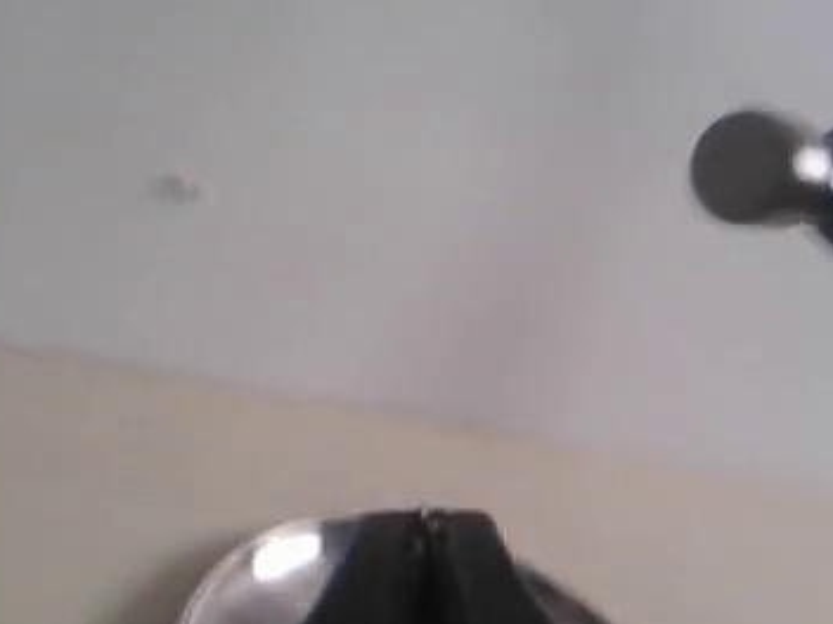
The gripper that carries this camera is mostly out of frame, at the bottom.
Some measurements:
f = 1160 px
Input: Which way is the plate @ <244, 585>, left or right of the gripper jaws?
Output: My answer: left.
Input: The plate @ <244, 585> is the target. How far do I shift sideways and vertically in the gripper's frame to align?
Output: Shift 8.0 cm left and 24.0 cm down.
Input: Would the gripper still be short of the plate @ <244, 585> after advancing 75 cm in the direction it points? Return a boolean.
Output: false
